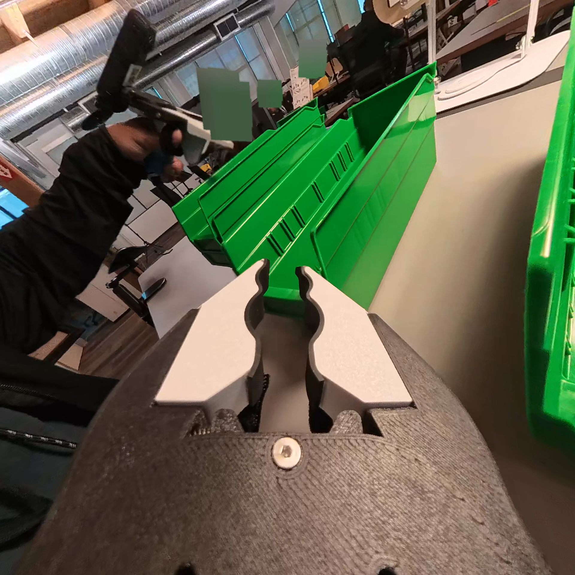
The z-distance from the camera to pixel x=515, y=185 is 0.217 m.
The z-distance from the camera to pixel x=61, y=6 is 3.257 m.
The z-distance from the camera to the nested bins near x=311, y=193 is 0.266 m.
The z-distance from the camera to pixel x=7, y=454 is 0.203 m.
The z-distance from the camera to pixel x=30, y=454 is 0.214 m.
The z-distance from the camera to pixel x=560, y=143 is 0.085 m.
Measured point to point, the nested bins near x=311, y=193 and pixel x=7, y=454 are 0.364 m apart.
